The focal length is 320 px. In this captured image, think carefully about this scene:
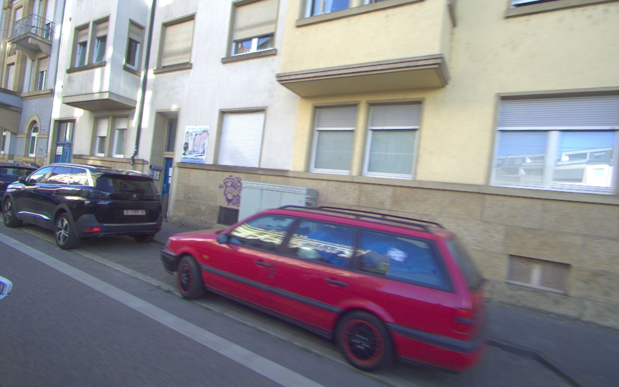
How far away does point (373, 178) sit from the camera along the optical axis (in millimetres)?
7086

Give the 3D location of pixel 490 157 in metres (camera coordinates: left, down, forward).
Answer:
(-3.38, -0.80, 5.98)

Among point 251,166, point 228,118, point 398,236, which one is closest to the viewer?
point 398,236

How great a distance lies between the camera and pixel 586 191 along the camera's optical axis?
543 centimetres

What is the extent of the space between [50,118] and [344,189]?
17077 millimetres

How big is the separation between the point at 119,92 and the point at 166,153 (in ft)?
8.90

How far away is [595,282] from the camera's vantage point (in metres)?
5.11

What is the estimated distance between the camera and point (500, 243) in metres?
5.81

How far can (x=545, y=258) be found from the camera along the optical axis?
215 inches

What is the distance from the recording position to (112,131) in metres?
13.1

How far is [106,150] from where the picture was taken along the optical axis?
13.1 meters

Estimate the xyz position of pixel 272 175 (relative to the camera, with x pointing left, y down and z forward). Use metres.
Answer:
(1.02, -0.70, 8.52)

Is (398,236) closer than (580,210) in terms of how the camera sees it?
Yes

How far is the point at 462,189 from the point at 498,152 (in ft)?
3.16

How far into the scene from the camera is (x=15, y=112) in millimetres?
17963

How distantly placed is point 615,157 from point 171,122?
12527 mm

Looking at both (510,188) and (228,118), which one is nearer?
(510,188)

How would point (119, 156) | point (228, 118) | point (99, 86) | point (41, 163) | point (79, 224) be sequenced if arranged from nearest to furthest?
point (79, 224) < point (228, 118) < point (99, 86) < point (119, 156) < point (41, 163)

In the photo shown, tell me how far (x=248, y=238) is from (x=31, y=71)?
70.6 feet

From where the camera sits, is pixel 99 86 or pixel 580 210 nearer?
pixel 580 210

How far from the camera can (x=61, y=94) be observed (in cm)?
1311

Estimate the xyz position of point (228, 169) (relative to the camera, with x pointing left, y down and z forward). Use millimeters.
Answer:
(2431, -919, 9397)

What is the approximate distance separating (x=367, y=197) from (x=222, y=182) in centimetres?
461
